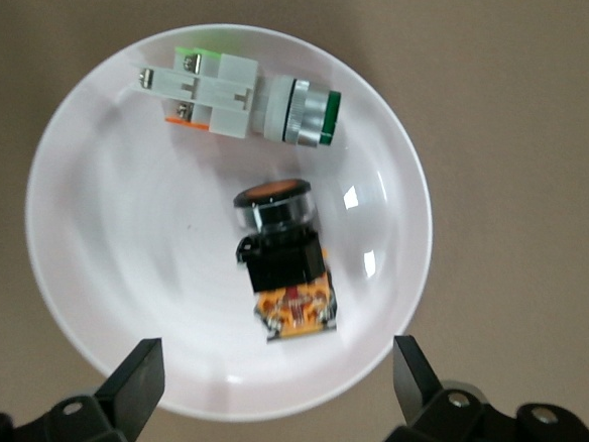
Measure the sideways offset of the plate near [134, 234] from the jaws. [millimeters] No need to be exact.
left 73 millimeters
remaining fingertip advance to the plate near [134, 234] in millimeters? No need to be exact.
35 millimeters
